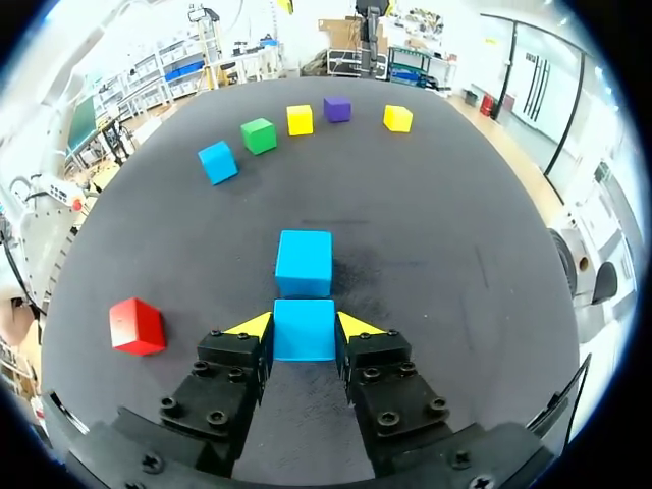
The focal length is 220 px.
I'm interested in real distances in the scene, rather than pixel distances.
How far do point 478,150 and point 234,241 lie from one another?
36.8cm

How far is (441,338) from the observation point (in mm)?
111

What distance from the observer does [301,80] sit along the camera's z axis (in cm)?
42.4

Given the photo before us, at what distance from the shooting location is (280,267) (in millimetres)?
114

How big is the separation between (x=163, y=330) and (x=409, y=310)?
170 mm

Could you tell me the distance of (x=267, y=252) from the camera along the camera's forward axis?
154 millimetres

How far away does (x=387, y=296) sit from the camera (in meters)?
0.13

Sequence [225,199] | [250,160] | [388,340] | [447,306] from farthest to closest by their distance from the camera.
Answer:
1. [250,160]
2. [225,199]
3. [447,306]
4. [388,340]

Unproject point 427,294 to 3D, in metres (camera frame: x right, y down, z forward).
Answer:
(0.080, 0.040, 0.130)

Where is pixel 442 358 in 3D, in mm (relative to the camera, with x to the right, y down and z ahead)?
(83, 77, 103)

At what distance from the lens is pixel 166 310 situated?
126 millimetres

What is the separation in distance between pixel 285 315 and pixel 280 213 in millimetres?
97

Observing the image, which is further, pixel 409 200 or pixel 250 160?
pixel 250 160

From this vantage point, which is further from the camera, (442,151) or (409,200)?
(442,151)

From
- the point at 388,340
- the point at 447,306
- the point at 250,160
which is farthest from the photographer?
the point at 250,160

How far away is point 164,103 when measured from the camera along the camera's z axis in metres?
2.75

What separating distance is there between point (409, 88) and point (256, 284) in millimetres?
581

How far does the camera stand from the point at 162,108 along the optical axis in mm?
2325

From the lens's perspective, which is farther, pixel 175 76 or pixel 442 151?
pixel 175 76

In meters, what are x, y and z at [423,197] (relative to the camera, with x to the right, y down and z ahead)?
(0.106, -0.038, 0.184)

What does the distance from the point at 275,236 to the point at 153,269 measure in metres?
0.11

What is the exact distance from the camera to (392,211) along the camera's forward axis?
174 millimetres

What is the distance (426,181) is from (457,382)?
0.19 m
